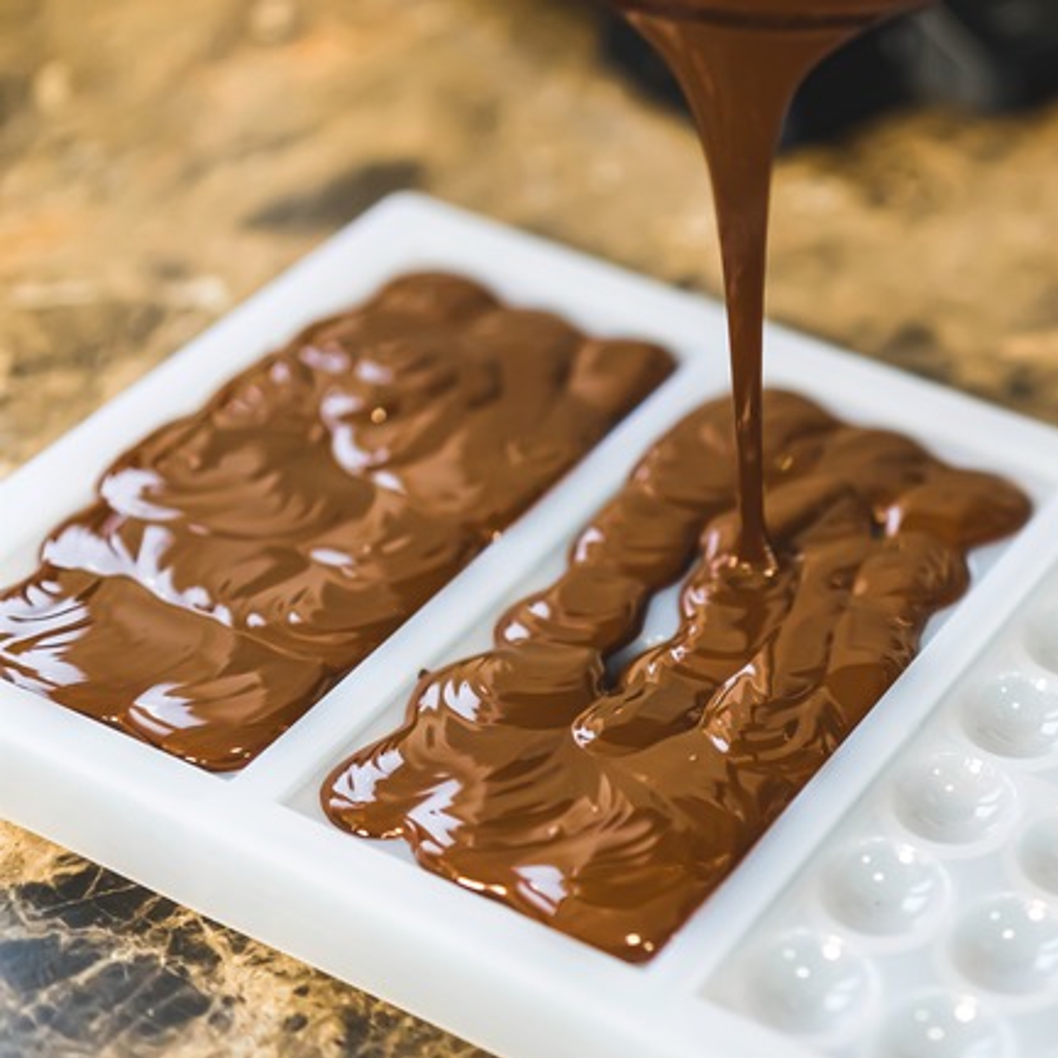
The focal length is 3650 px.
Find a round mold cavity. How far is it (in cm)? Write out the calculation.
Pixel: (809, 985)
Endpoints: (748, 981), (875, 990)
Size in the image = sqrt((875 - 748)**2 + (990 - 981)**2) = 127 px
True size ~ 2.0 cm
Depth = focal length * true size / size in the image = 3650 * 2.0 / 127 = 57.5 cm
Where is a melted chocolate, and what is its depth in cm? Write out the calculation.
Pixel: (690, 702)
Endpoints: (431, 868), (939, 463)
Size in the image = sqrt((939 - 431)**2 + (868 - 463)**2) = 650 px
True size ~ 10.9 cm
Depth = focal length * true size / size in the image = 3650 * 10.9 / 650 = 61.2 cm
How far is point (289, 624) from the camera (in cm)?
62.2
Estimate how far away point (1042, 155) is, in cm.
77.9
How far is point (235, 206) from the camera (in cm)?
75.4
